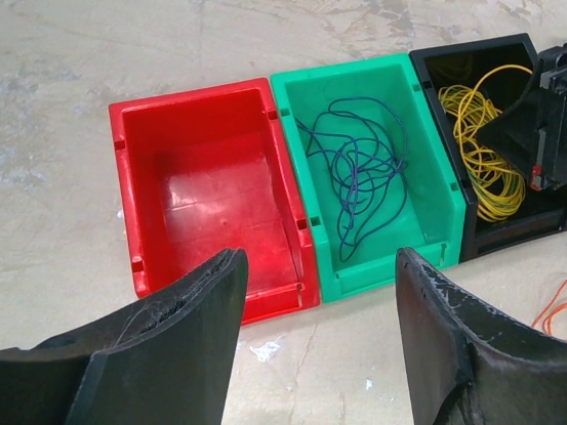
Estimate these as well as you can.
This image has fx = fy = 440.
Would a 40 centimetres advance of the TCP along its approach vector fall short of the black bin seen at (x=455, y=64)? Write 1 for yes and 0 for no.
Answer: 0
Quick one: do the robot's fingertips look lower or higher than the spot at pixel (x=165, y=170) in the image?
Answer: lower
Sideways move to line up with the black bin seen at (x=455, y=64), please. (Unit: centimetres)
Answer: right 11.1
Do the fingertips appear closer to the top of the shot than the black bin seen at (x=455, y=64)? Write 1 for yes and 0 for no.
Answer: 0
